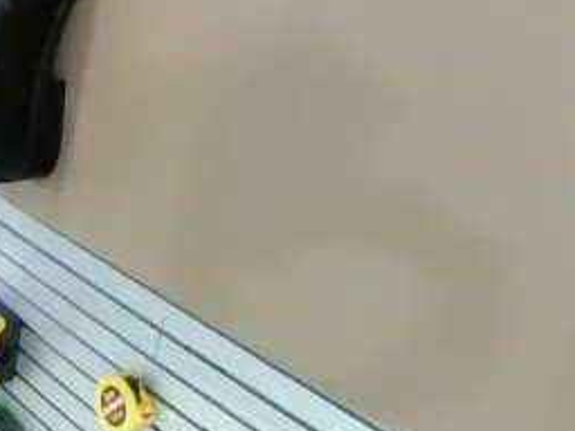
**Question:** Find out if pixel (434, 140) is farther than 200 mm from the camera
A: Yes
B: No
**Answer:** A

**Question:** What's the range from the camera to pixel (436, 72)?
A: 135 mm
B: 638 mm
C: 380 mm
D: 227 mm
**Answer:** C

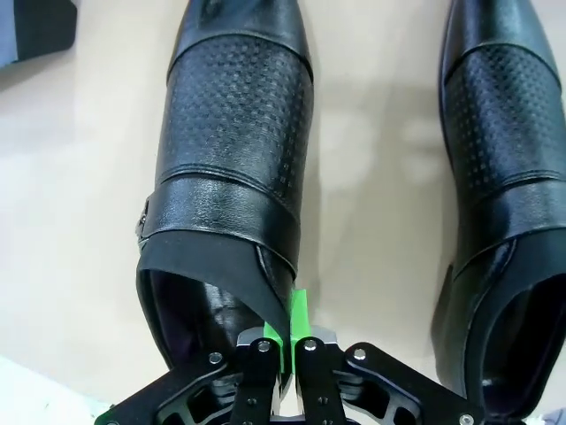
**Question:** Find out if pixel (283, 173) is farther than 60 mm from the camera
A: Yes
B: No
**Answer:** A

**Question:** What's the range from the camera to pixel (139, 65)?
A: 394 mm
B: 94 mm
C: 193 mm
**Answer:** C

